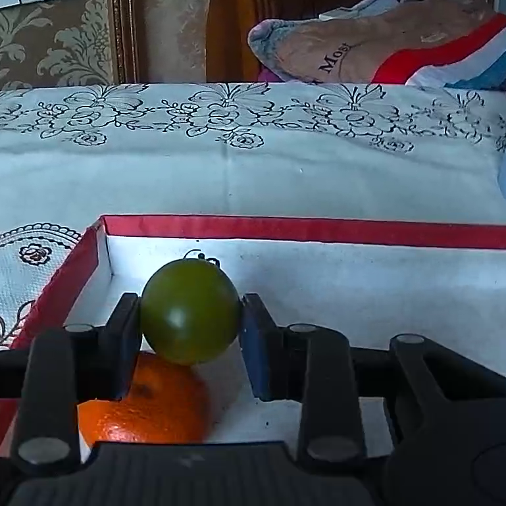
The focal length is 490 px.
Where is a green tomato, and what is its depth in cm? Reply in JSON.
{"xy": [189, 303], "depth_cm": 13.7}
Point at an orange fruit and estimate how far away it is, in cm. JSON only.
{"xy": [163, 406], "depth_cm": 14.0}
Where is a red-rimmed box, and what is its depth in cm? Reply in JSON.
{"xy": [485, 291], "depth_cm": 21.2}
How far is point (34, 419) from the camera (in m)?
0.067
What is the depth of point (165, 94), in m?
0.473
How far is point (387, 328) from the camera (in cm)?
20.0
